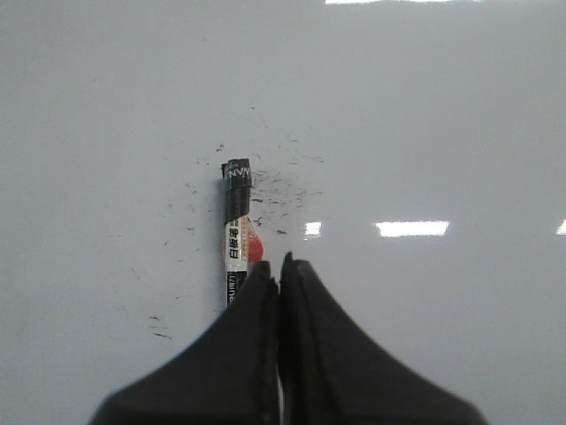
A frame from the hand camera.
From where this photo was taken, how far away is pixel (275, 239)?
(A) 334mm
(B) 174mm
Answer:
(A) 334mm
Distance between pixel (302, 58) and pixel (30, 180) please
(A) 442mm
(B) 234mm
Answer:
(B) 234mm
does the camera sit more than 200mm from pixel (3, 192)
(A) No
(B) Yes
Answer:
(B) Yes
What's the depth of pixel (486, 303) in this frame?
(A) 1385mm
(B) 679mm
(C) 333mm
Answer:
(C) 333mm
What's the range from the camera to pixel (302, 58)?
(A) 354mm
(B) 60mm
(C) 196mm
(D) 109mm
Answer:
(A) 354mm
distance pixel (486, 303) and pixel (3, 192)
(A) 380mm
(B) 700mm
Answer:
(A) 380mm
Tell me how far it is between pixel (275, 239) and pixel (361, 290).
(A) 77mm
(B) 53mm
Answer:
(A) 77mm
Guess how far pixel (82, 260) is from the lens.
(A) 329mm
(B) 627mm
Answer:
(A) 329mm
